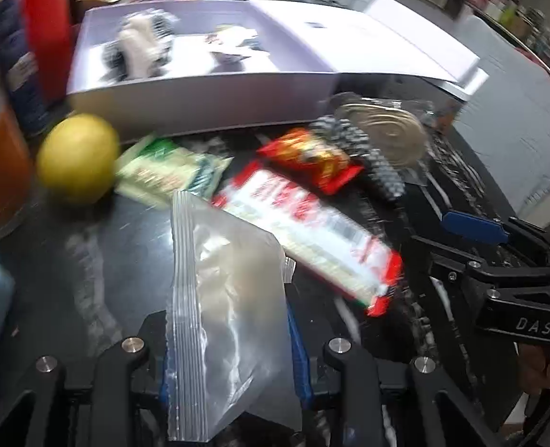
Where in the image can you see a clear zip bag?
[229, 315]

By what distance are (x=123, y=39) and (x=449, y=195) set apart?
0.368m

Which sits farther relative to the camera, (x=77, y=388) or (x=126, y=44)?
(x=126, y=44)

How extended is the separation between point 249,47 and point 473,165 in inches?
13.56

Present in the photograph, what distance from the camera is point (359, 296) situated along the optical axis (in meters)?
0.179

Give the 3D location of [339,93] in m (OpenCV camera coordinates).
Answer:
(0.060, -0.113, 0.236)

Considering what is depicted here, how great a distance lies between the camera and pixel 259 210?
19.6cm

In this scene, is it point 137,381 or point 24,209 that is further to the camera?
point 24,209

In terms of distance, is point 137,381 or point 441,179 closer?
point 137,381

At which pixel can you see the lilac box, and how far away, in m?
(205,94), 0.200 m

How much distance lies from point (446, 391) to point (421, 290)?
0.532 ft

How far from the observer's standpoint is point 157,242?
170 millimetres

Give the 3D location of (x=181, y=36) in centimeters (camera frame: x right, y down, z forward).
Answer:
(-11.8, -25.5, 32.4)

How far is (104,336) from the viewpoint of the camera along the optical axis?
0.131 m

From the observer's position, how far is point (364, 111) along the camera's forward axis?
234 mm

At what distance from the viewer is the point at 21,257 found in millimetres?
134

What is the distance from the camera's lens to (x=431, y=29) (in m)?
0.328

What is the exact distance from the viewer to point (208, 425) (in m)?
0.073

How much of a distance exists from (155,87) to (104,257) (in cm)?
12.0
